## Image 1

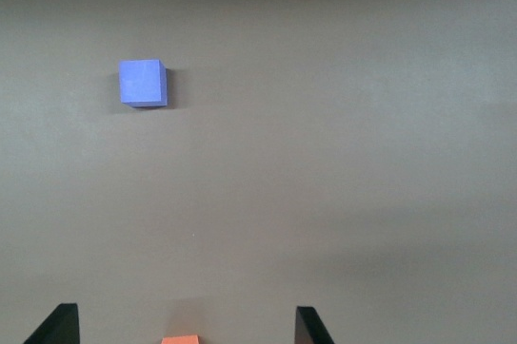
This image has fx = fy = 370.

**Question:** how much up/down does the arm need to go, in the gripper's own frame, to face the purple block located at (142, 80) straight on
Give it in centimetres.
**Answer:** 15.7 cm up

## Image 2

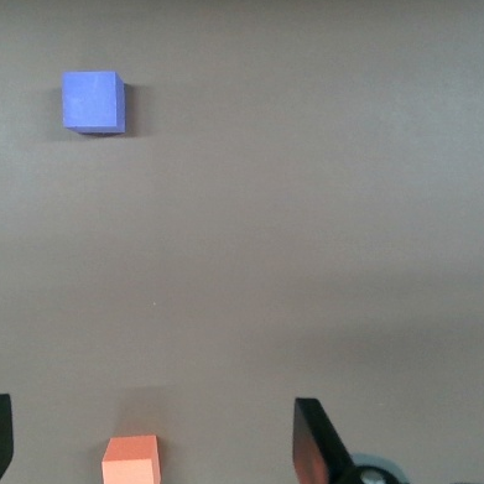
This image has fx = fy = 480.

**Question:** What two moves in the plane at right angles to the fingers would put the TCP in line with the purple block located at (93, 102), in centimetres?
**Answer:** 9.0 cm left; 15.9 cm up

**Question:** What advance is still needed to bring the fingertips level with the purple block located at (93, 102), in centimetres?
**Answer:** 38.0 cm

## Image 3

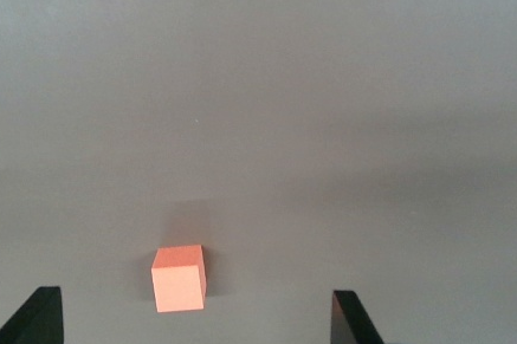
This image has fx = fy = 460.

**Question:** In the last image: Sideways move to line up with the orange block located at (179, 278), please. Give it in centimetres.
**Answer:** 5.2 cm left

